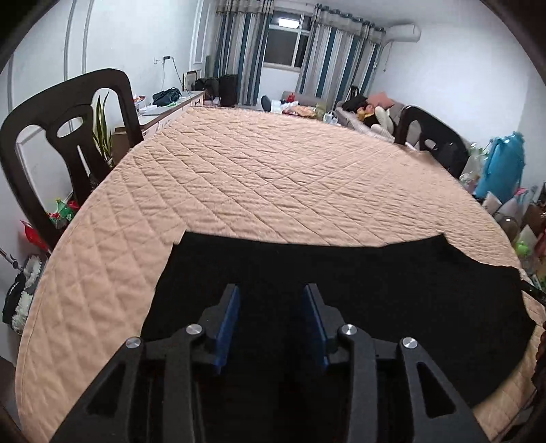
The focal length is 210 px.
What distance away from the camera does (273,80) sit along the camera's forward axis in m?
3.212

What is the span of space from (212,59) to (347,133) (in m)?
4.045

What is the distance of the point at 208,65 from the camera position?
291.2 cm

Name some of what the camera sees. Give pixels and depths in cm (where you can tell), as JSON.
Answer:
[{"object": "peach quilted cover", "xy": [273, 177], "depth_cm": 26.7}, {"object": "black chair", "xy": [68, 136]}]

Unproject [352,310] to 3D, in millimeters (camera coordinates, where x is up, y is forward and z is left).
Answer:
(-60, 149, -65)

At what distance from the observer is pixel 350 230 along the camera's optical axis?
8.64 inches

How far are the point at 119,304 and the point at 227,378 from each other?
0.311 ft

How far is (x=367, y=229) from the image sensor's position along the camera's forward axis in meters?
0.226

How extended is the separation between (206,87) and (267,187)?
346.6 centimetres

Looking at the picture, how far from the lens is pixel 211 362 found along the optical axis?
0.205 feet

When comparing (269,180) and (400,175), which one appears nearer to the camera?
(269,180)

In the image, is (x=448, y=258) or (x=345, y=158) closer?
(x=448, y=258)

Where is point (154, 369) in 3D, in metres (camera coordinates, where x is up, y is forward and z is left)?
(-0.052, 0.060, 0.045)

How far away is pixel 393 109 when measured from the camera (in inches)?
92.02

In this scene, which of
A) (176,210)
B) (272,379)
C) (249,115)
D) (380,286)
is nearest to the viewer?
(272,379)

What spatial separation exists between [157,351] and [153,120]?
1.775 m

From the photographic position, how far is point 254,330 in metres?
0.131

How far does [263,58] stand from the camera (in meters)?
2.903
